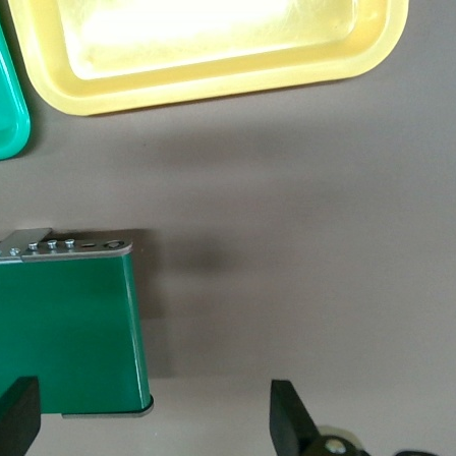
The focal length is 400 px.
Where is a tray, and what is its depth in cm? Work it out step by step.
Position in the image: (99, 56)
Endpoints: (23, 57), (385, 57)
Apparent size = 385 − 23 = 362 px
Physical size ≈ 25.5 cm
Distance = focal length × physical size ÷ apparent size = 400 × 25.5 ÷ 362 = 28.2 cm
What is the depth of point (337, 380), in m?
0.411
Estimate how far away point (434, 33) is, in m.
0.288
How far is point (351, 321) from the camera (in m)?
0.383
